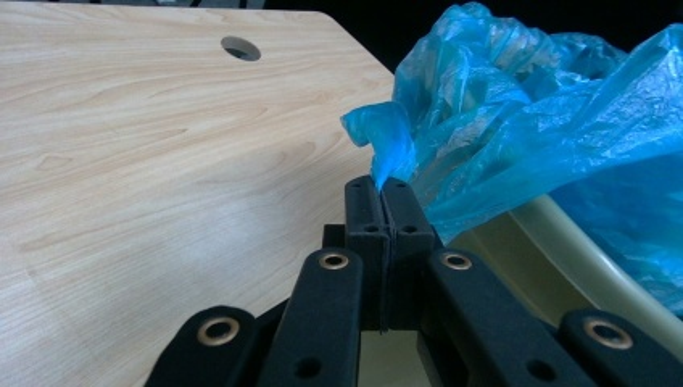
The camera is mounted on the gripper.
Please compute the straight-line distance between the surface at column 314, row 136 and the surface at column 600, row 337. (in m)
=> The distance of the surface at column 314, row 136 from the surface at column 600, row 337 is about 0.357 m.
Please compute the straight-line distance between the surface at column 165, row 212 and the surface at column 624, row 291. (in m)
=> The distance of the surface at column 165, row 212 from the surface at column 624, row 291 is about 0.266 m.
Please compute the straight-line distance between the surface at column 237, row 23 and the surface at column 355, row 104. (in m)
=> The distance of the surface at column 237, row 23 from the surface at column 355, row 104 is about 0.192 m.
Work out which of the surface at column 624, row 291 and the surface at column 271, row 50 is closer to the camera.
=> Depth-wise, of the surface at column 624, row 291 and the surface at column 271, row 50, the nearer is the surface at column 624, row 291.
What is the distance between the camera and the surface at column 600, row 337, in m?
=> The estimated depth of the surface at column 600, row 337 from the camera is 0.056 m.
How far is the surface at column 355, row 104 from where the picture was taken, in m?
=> From the lens, the surface at column 355, row 104 is about 0.479 m away.
